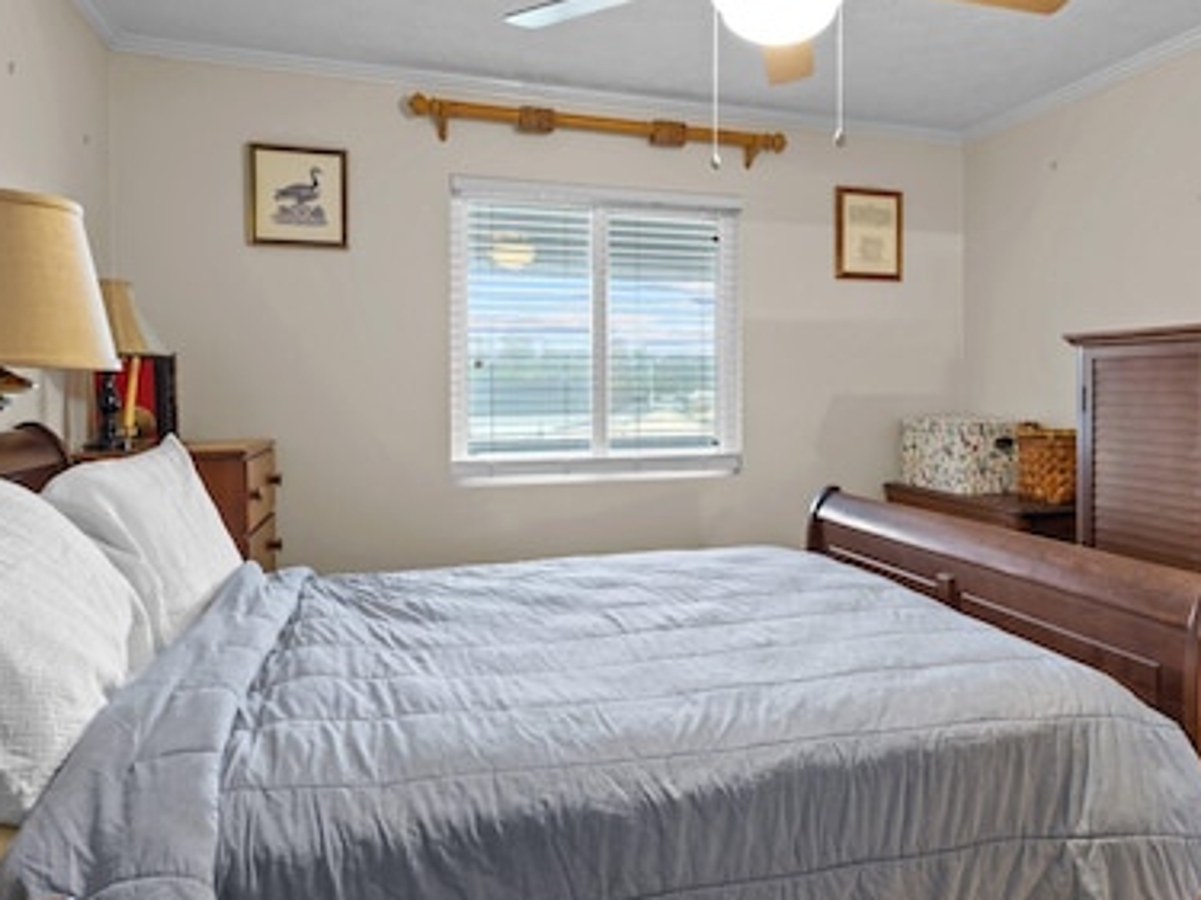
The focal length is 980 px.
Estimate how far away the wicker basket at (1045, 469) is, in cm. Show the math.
Opposite edges: (1044, 425), (1044, 503)
Real size: about 29.4 cm
Apparent size = 503 - 425 = 78 px
Distance = focal length * real size / apparent size = 980 * 29.4 / 78 = 369.4 cm
